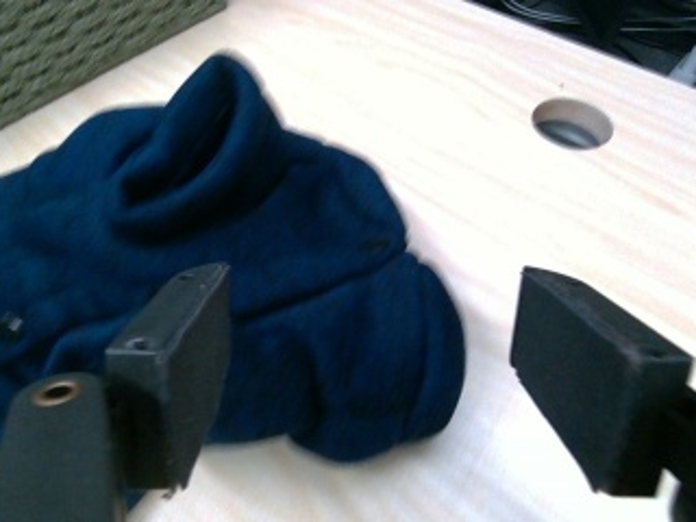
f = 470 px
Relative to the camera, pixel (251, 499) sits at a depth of 19.1 cm.
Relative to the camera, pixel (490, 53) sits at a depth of 35.3 cm.
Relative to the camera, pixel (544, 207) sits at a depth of 27.3 cm.
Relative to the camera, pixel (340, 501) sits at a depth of 19.1 cm.
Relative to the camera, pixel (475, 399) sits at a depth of 21.3 cm.
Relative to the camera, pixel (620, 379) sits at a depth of 7.2 cm.
